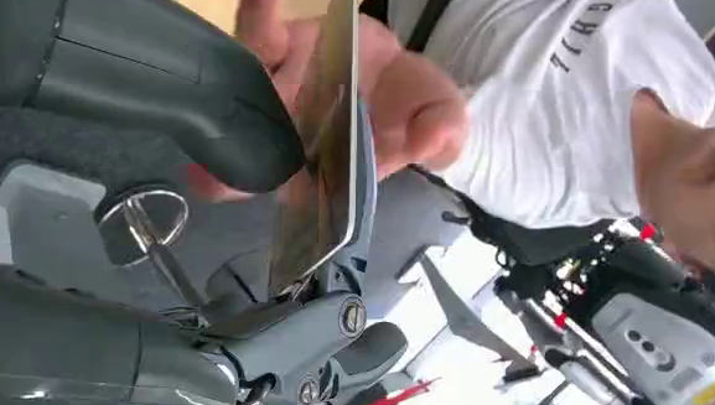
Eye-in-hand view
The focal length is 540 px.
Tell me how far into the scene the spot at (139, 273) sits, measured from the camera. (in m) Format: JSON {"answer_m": 1.909}
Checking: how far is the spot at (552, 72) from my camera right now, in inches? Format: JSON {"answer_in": 29.2}
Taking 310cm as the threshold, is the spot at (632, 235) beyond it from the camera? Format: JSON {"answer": false}
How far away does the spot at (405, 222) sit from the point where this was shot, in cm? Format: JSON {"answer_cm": 321.1}
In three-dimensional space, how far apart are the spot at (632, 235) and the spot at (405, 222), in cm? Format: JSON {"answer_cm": 169.3}
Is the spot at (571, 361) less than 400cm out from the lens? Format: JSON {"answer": true}
